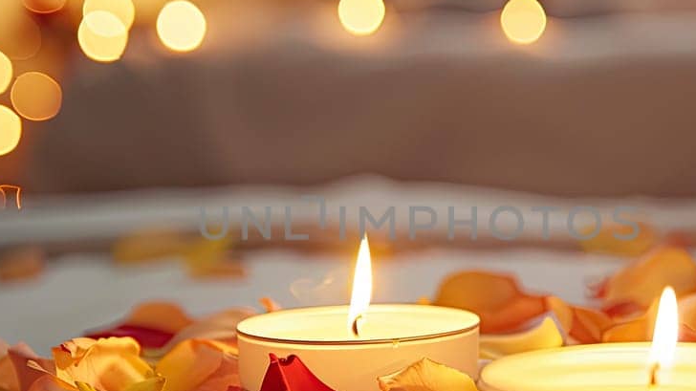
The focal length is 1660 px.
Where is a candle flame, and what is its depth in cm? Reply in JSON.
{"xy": [359, 287], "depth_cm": 37.8}
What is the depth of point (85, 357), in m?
0.360
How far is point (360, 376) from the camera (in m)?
0.339
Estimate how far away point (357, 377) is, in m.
0.338
